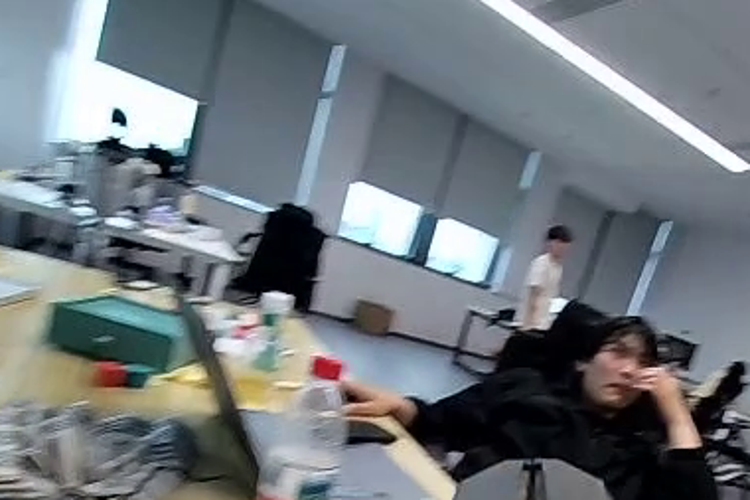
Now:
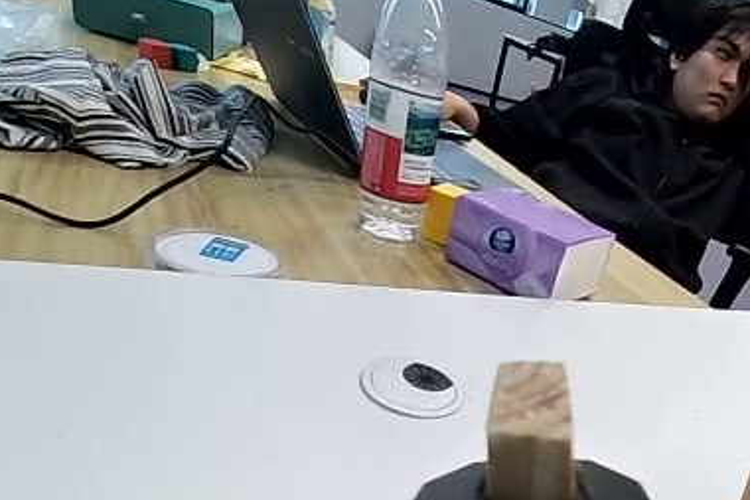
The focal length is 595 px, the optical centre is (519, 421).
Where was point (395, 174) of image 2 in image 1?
out of view
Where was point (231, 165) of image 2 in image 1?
out of view
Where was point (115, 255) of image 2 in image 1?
out of view
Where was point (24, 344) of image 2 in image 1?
out of view
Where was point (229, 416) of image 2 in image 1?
out of view
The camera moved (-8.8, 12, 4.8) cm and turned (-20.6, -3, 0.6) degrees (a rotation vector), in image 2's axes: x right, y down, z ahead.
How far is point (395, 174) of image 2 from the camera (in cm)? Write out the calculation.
In image 1: out of view, so can't triangulate
Estimated depth ≈ 54.0 cm
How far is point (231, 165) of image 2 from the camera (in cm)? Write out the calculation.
In image 1: out of view, so can't triangulate
Estimated depth ≈ 60.8 cm
